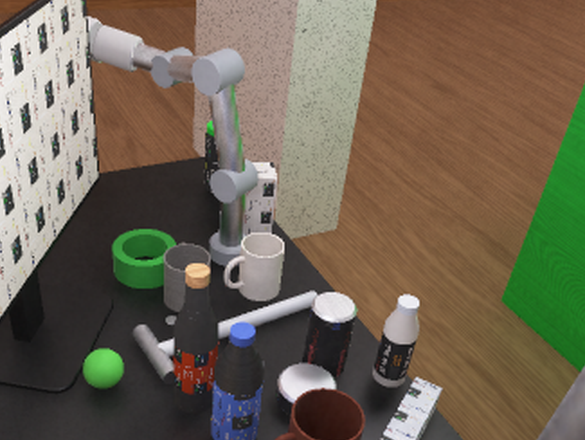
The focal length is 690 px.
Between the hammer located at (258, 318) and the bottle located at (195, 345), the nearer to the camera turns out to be the bottle.
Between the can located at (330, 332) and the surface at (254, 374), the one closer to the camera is the surface at (254, 374).
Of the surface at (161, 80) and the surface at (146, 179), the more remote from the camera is the surface at (146, 179).
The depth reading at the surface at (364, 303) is 214.9 centimeters.
